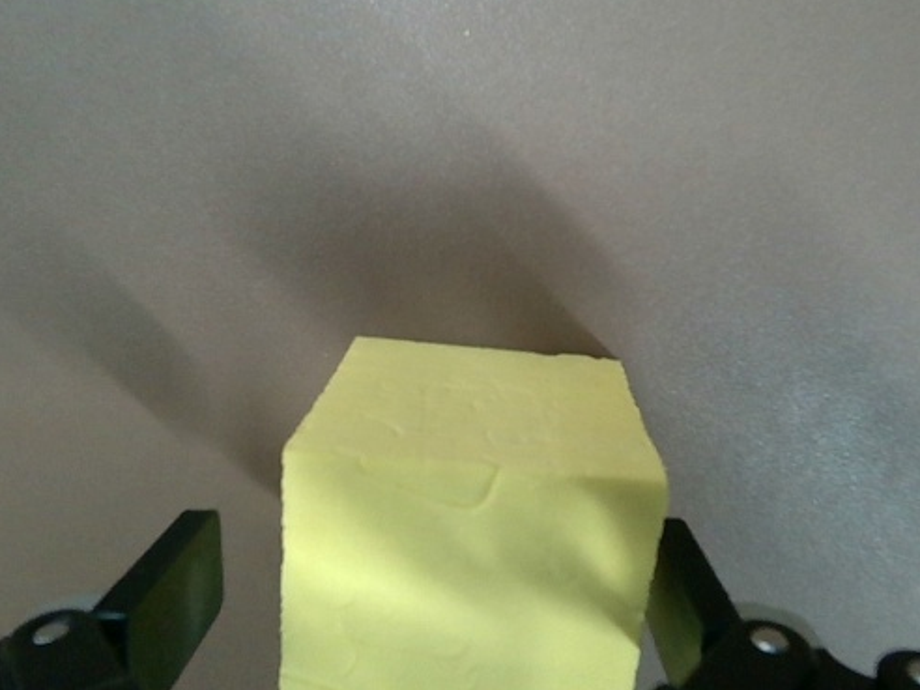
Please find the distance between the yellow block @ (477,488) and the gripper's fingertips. 5.3 centimeters
